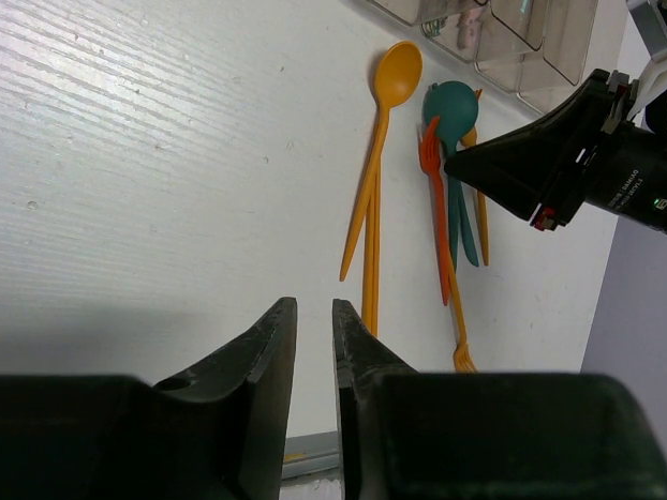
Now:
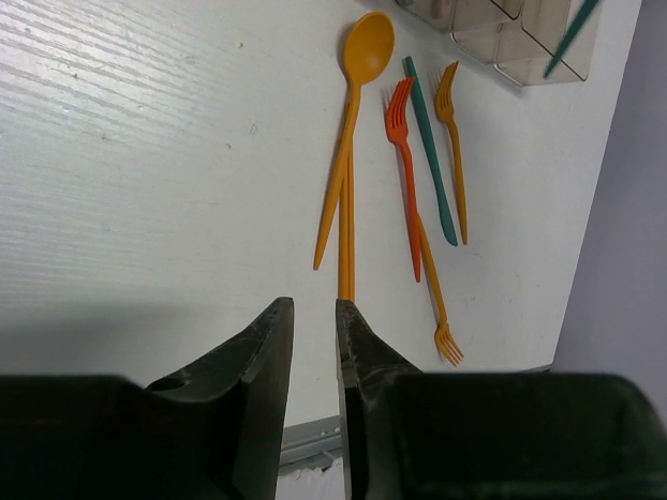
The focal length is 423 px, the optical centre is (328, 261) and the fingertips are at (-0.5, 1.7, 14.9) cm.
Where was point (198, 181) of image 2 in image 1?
[238, 190]
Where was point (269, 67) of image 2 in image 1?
[306, 89]
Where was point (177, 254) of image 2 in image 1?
[214, 257]
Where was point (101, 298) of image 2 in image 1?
[142, 294]
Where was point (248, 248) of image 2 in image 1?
[279, 256]
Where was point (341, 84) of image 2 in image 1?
[371, 106]
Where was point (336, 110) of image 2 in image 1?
[366, 131]
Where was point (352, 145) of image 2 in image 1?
[380, 163]
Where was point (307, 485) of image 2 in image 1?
[325, 495]
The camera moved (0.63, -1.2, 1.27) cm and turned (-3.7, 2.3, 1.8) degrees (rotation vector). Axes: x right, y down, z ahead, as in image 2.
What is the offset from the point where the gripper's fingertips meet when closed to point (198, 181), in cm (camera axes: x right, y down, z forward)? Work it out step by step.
Match in image 1: (238, 190)
Lens distortion: small
With the camera's turn undone = (238, 190) rotated by (3.7, -2.3, -1.8) degrees = (216, 164)
Disparity in x = 216 - 198 = 18 px
Pixels from centre = 216 - 328 = -112 px
Depth = (focal length * move right - pixels from centre * move ahead) / disparity = (423 * 0.63 - (-112) * 1.27) / 18 = (266.49 - (-142.24)) / 18 = 408.73 / 18 = 22.7 cm
Right of the camera = (x - centre x) * depth / focal length = (198 - 328) * 22.7 / 423 = -7.0 cm
Down from the camera = (y - centre y) * depth / focal length = (181 - 261) * 22.7 / 423 = -4.3 cm
From the fingertips = (right, down, depth) - fingertips = (-7.0, -4.3, 22.7) - (-0.5, 1.7, 14.9) = (-6.5, -6.0, 7.8) cm
Between the fingers? no
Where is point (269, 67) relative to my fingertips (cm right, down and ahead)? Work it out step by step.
Match in image 1: (306, 89)
Lens distortion: small
With the camera's turn undone = (306, 89) rotated by (3.7, -2.3, -1.8) degrees = (282, 57)
Disparity in x = 282 - 269 = 13 px
Pixels from centre = 282 - 328 = -46 px
Depth = (focal length * move right - pixels from centre * move ahead) / disparity = (423 * 0.63 - (-46) * 1.27) / 13 = (266.49 - (-58.42)) / 13 = 324.91 / 13 = 25.0 cm
Right of the camera = (x - centre x) * depth / focal length = (269 - 328) * 25.0 / 423 = -3.5 cm
Down from the camera = (y - centre y) * depth / focal length = (67 - 261) * 25.0 / 423 = -11.5 cm
From the fingertips = (right, down, depth) - fingertips = (-3.5, -11.5, 25.0) - (-0.5, 1.7, 14.9) = (-3.0, -13.2, 10.1) cm
Between the fingers? no
